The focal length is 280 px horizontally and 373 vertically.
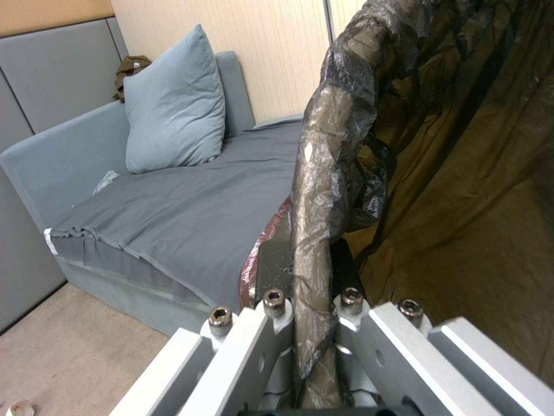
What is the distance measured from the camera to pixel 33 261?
122.7 centimetres

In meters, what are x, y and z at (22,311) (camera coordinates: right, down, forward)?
(-1.092, 0.322, 1.203)

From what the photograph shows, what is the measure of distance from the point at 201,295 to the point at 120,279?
364 mm

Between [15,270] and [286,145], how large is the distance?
4.055ft

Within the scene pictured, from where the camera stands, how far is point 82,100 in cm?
140.0

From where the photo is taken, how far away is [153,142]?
1.129m

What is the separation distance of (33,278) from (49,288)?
0.069 metres

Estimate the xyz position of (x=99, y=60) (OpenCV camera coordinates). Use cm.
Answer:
(-91.6, -59.3, 144.7)

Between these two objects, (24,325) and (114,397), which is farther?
(24,325)

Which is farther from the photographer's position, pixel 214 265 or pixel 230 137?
pixel 230 137

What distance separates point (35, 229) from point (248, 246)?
1241mm

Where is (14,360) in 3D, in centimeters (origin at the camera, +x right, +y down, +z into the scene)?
(-88.7, 37.6, 94.8)

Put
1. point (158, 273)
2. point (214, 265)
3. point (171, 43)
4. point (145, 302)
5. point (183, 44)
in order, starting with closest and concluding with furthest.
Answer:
1. point (214, 265)
2. point (158, 273)
3. point (145, 302)
4. point (183, 44)
5. point (171, 43)

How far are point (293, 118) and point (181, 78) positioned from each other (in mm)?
444

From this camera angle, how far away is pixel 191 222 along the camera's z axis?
65.9cm

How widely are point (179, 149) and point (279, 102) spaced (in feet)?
1.388

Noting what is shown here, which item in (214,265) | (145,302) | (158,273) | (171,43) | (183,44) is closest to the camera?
(214,265)

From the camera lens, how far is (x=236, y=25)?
3.666 feet

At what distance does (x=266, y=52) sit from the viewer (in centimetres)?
110.0

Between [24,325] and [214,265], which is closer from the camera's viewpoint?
[214,265]

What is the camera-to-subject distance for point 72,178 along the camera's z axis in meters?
1.242

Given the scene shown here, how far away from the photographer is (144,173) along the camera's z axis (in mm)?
1167

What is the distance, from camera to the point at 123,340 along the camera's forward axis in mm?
853
